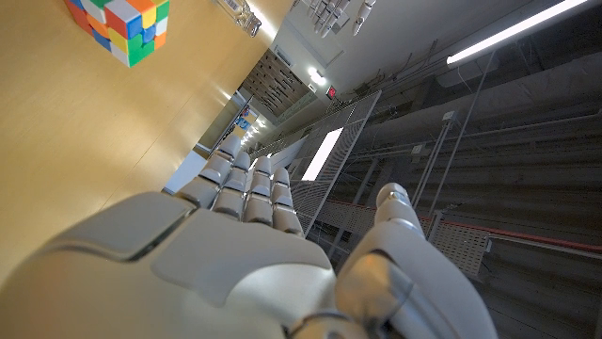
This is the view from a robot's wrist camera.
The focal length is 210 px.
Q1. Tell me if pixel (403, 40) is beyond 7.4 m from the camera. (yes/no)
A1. no

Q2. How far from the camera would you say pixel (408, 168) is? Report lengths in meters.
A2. 3.888

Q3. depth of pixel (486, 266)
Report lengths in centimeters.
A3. 224.0

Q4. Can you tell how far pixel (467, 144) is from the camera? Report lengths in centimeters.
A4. 319.1

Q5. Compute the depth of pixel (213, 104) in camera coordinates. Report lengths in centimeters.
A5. 105.4

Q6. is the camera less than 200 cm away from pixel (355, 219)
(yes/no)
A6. no

